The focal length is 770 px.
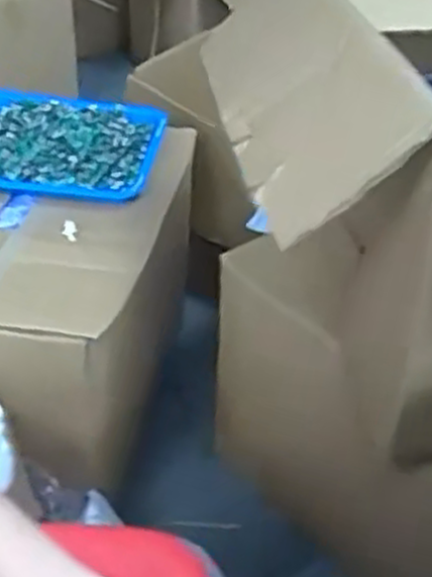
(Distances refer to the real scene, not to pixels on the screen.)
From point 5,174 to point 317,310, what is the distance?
56.4 centimetres

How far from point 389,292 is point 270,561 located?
2.023ft

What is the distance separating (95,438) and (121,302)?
0.21 m

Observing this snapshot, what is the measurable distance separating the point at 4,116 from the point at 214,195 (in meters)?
0.42

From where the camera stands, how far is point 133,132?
1.33 meters

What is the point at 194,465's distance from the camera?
136.9cm

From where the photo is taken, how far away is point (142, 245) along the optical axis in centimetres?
114.9

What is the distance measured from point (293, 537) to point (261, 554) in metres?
0.06

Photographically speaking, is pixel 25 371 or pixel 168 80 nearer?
pixel 25 371

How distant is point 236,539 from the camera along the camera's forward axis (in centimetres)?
131.1

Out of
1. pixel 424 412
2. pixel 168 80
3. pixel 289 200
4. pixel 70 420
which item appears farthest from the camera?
pixel 168 80

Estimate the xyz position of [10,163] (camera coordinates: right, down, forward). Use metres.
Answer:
(-0.324, -0.201, 1.256)

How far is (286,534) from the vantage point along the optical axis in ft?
4.20

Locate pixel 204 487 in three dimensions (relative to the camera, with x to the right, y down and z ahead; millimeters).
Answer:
(-17, 344, 1356)

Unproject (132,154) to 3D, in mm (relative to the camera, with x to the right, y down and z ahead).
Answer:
(-138, -227, 1306)

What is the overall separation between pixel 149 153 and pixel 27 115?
8.17 inches

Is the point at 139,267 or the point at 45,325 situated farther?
the point at 139,267

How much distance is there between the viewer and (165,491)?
4.525ft

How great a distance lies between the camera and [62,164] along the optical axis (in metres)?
1.27

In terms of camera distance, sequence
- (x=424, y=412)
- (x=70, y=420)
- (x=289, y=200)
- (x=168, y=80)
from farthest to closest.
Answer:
(x=168, y=80)
(x=70, y=420)
(x=289, y=200)
(x=424, y=412)

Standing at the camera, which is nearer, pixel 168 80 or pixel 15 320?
pixel 15 320

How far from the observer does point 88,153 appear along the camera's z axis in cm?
128.8

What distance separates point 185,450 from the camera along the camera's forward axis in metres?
1.38
